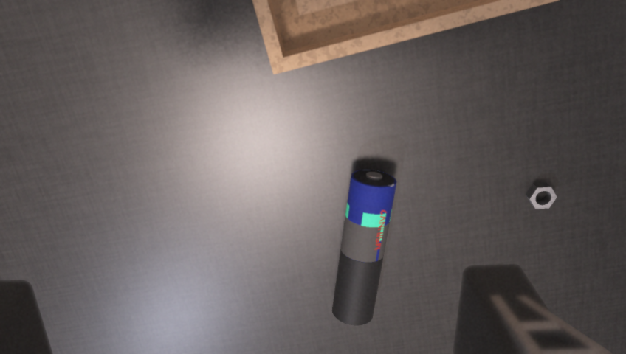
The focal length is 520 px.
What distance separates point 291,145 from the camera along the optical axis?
0.213 meters

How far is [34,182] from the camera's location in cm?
21.9

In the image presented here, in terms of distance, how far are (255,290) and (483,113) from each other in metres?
0.125

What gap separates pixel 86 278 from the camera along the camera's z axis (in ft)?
0.776

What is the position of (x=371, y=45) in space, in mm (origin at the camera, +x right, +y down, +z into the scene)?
(20, -45, 181)

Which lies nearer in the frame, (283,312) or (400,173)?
(400,173)

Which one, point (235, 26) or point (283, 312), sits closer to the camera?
point (235, 26)

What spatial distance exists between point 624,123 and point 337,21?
12.2 centimetres

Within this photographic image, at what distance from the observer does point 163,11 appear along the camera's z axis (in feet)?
0.635

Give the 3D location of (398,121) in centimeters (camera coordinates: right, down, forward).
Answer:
(3.4, -2.2, 20.9)

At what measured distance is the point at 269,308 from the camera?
0.242m

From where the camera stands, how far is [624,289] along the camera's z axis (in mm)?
238

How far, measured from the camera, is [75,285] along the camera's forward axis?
23.8 centimetres

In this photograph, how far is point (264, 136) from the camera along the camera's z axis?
0.211m

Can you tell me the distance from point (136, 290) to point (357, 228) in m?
0.108

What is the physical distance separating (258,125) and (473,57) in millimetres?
87

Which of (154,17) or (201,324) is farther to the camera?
(201,324)
